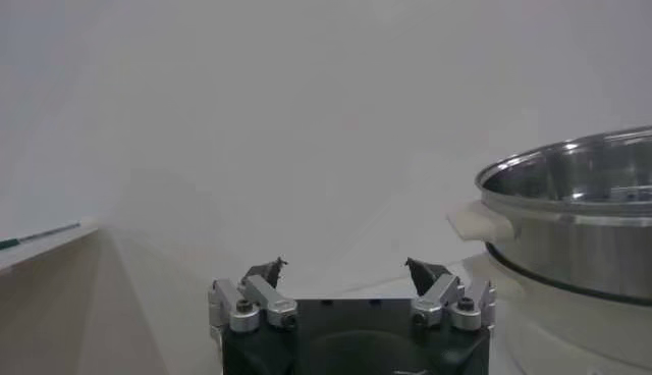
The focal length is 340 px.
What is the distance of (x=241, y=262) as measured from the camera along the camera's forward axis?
0.646m

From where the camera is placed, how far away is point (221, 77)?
22.69 inches

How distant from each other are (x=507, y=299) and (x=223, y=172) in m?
0.483

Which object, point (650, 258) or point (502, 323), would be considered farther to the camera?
point (502, 323)

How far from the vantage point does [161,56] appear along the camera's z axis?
1.849ft

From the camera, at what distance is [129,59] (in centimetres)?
56.2

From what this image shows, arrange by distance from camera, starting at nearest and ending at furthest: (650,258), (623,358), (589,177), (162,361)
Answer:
1. (650,258)
2. (623,358)
3. (589,177)
4. (162,361)

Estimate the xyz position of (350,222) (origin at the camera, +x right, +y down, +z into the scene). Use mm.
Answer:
(47, 56, 642)

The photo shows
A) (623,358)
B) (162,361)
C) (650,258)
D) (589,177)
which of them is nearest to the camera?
(650,258)

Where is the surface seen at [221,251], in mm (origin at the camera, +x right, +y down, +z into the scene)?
(-199, 110, 638)

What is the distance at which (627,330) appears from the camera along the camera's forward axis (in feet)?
0.774

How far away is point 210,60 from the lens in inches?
22.44

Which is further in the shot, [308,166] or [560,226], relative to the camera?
[308,166]

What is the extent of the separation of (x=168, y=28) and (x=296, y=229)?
410 mm

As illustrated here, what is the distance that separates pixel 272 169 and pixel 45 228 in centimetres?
42.9

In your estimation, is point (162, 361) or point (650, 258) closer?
point (650, 258)

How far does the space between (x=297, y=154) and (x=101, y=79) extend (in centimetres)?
35.5

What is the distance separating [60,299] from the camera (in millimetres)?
640

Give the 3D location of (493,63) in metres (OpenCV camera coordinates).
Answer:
(0.300, -0.231, 0.598)

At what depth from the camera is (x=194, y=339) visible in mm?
674

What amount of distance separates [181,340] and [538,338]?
631 mm

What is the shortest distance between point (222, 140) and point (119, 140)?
17.9cm

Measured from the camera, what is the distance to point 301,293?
665mm
